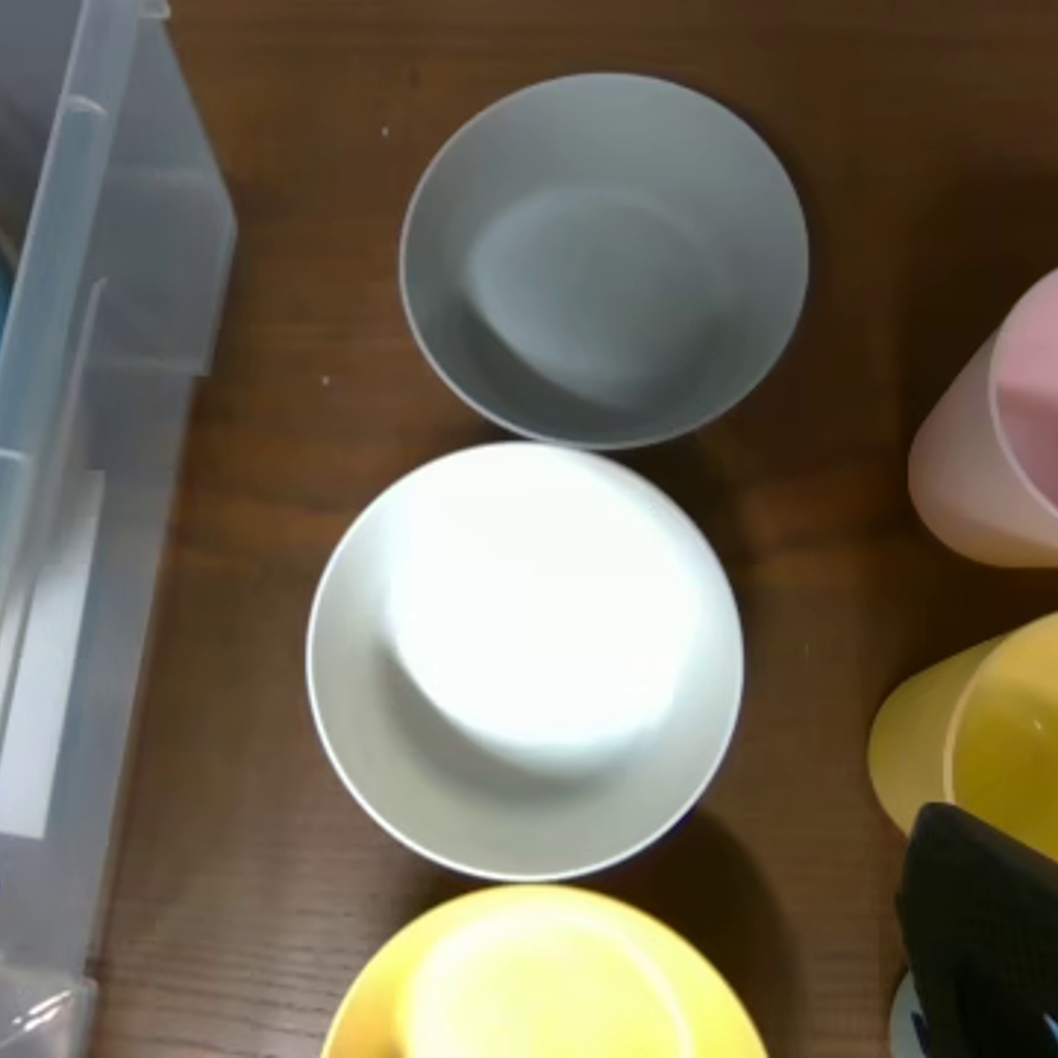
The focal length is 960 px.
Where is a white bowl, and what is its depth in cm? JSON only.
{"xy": [527, 645], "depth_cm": 30.4}
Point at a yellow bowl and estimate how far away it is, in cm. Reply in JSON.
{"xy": [533, 971], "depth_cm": 28.7}
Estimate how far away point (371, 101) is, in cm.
35.0
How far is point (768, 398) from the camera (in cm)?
31.3
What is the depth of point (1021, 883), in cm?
7.5
